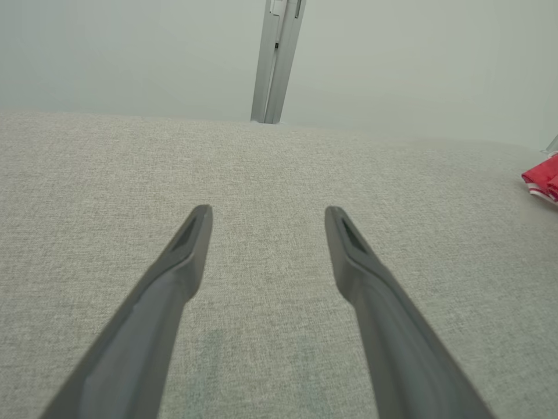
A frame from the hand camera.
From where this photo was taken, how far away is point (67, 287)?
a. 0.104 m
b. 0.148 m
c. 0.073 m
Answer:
b
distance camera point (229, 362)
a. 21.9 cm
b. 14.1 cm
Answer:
b
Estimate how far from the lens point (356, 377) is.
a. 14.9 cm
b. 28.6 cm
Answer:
a
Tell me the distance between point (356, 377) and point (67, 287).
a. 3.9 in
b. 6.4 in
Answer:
b
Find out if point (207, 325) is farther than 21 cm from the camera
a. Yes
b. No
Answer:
b
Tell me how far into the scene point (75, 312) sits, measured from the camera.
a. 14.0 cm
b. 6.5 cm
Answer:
a
